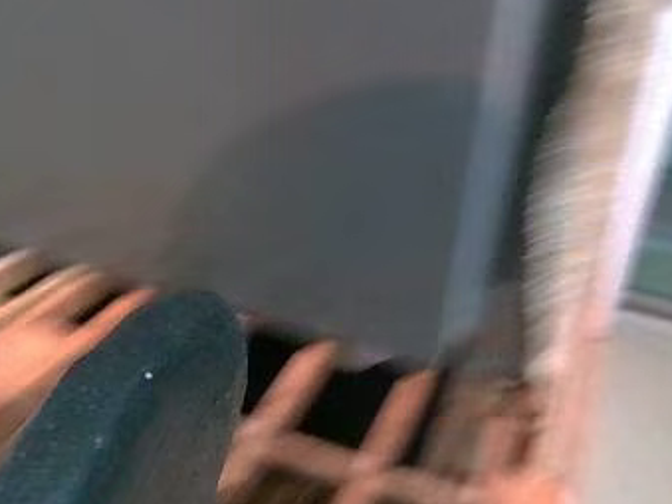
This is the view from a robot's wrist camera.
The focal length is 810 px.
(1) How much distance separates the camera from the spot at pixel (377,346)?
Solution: about 14.6 inches
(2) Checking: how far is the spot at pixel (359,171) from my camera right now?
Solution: about 13.2 inches
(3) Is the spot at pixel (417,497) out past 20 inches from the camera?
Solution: no
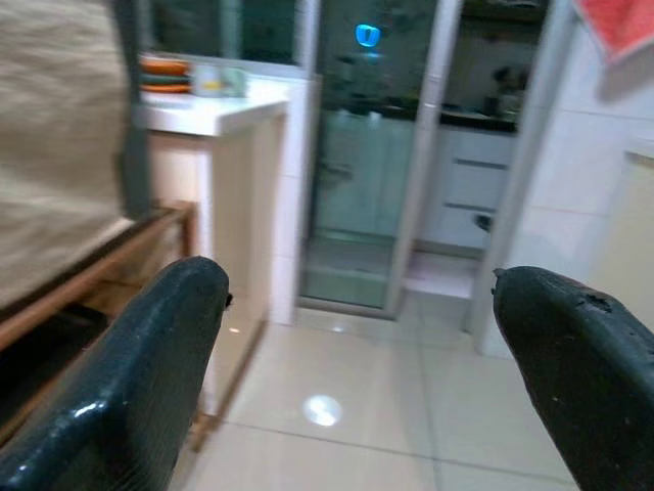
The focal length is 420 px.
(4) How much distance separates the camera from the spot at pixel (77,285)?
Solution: about 19.0 inches
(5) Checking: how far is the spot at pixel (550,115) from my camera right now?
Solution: about 42.3 inches
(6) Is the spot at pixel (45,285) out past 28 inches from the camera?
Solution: no
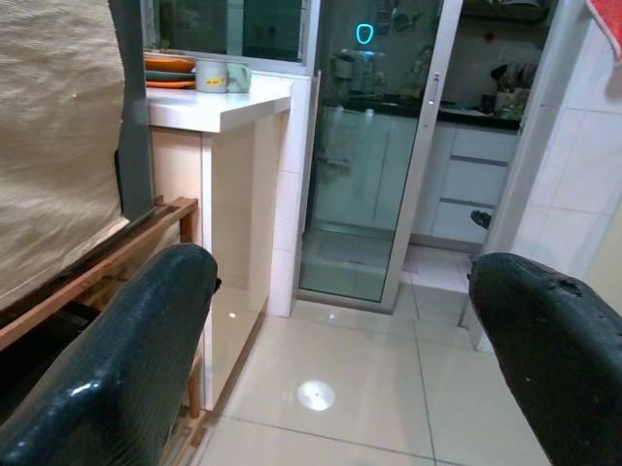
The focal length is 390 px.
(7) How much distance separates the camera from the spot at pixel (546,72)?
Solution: about 41.8 inches
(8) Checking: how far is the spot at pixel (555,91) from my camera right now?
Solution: about 40.2 inches
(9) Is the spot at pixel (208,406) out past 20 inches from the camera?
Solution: yes
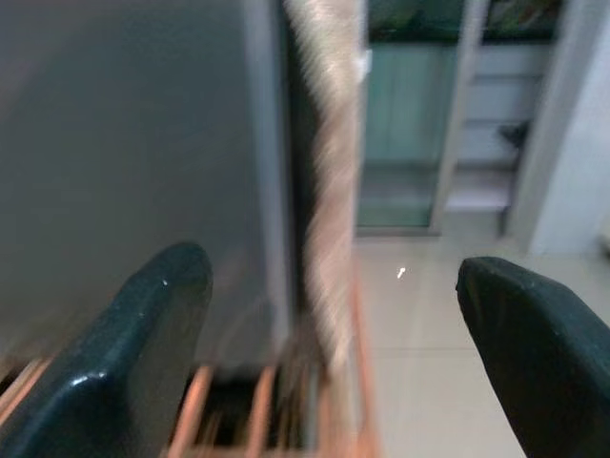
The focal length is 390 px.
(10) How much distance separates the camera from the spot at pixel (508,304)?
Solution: about 3.1 inches
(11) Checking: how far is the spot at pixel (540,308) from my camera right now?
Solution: about 2.7 inches
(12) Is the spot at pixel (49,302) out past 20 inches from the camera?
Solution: no
